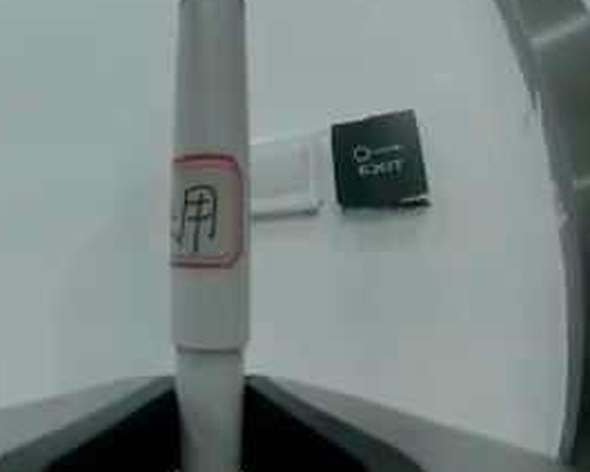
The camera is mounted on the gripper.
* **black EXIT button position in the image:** (381, 163)
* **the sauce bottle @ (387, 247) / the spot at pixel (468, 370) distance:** Can't see any sauce bottle.
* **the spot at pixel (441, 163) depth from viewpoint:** 13.1 in.
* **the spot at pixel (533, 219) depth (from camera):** 11.9 in.
